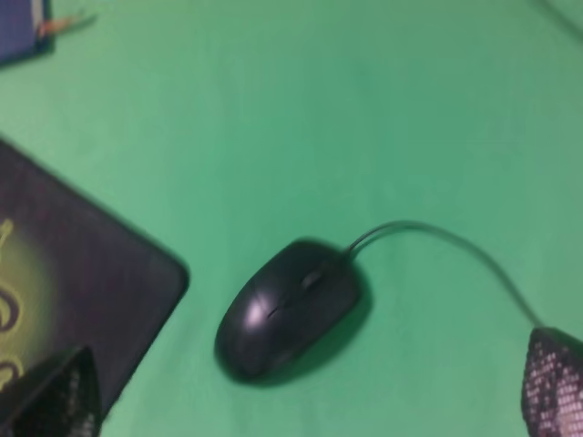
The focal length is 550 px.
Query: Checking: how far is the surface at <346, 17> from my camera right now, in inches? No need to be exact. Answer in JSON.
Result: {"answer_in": 16}
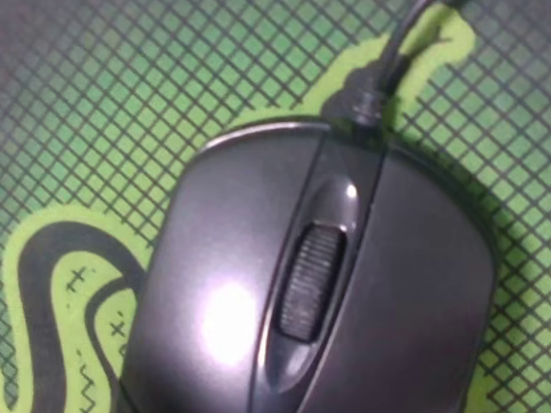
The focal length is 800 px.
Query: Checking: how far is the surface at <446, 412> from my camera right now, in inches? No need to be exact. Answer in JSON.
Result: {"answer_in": 5}
